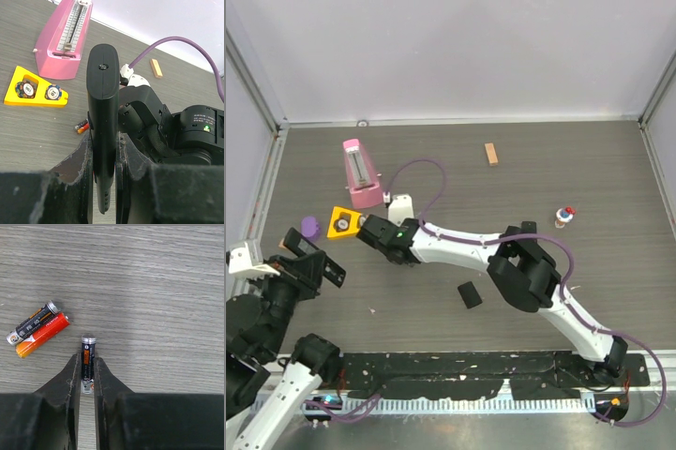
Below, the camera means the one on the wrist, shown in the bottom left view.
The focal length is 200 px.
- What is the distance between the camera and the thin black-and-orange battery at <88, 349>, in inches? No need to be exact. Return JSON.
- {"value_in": 6}
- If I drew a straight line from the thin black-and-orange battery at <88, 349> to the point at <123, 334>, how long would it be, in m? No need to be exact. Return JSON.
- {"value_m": 0.03}
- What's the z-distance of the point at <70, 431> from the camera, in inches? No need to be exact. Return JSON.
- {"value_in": 3}
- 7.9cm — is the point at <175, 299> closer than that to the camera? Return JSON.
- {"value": false}
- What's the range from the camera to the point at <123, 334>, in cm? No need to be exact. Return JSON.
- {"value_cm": 15}
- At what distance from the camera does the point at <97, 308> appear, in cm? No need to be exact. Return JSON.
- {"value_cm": 15}
